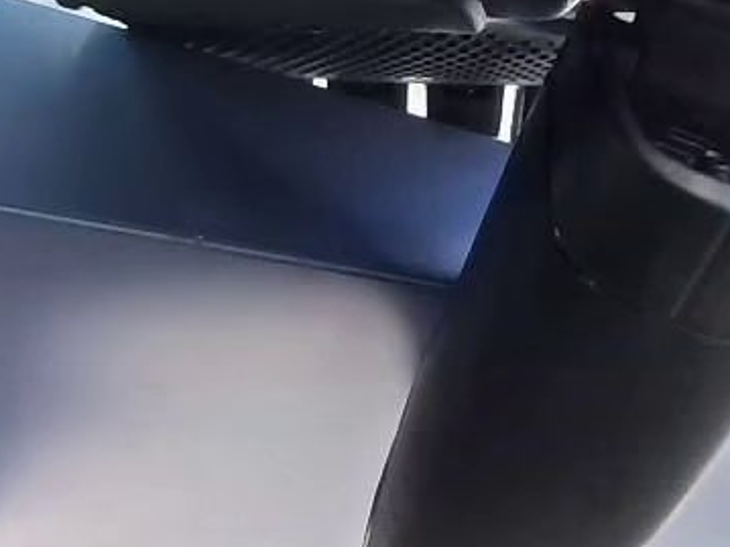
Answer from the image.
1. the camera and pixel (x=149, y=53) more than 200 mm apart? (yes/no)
no
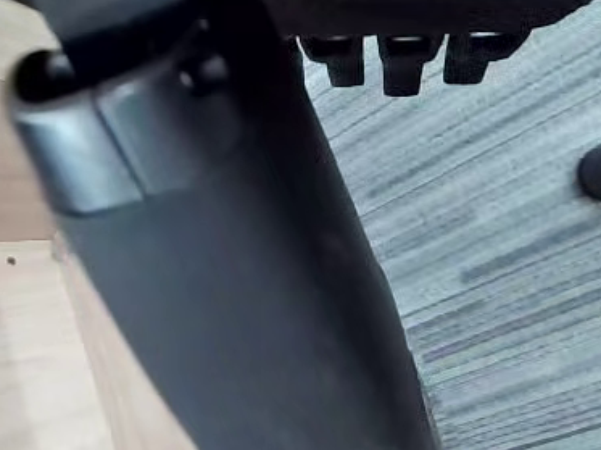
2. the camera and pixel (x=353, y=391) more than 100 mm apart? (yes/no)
no
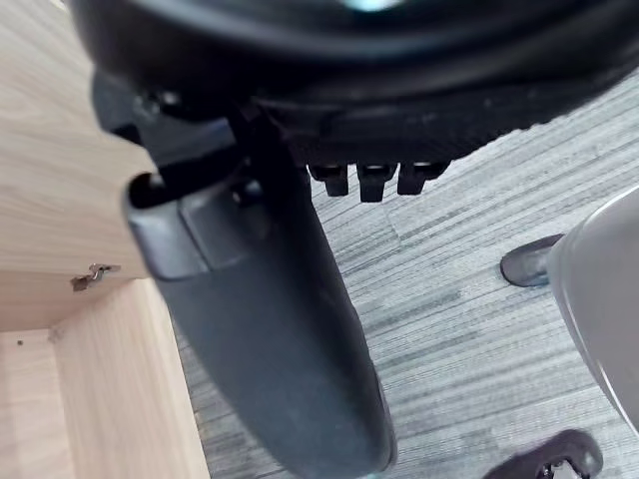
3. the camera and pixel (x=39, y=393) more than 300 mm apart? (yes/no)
yes
